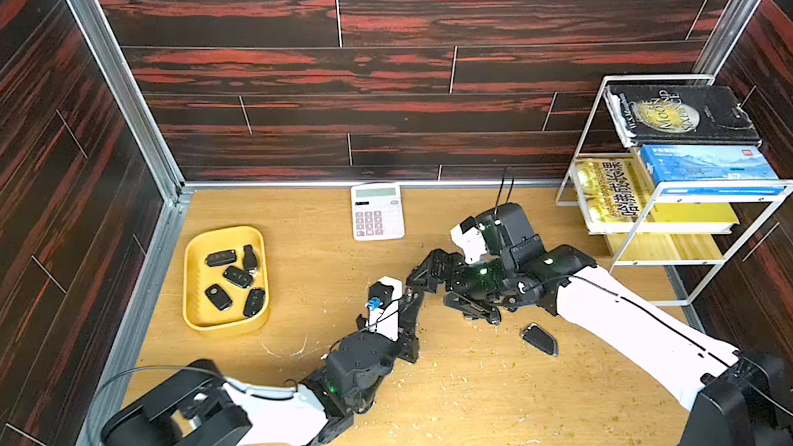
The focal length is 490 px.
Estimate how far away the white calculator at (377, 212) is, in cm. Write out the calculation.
Opposite edges: (353, 213), (401, 210)
True size ≈ 11.5 cm
Size in pixels = √((401 − 353)² + (213 − 210)²) = 48 px
Distance from the camera = focal length × true size / size in pixels = 490 × 11.5 / 48 = 117.4 cm
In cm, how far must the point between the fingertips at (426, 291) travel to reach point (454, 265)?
11.0
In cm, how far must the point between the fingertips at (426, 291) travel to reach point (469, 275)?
11.8
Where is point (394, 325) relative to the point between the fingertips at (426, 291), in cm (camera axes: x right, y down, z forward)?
-5.5, 3.9, -9.8
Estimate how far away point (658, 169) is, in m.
0.776
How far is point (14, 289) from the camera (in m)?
0.741
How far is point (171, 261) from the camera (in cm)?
109.0
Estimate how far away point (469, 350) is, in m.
0.957
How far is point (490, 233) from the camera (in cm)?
66.8
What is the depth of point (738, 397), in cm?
43.2
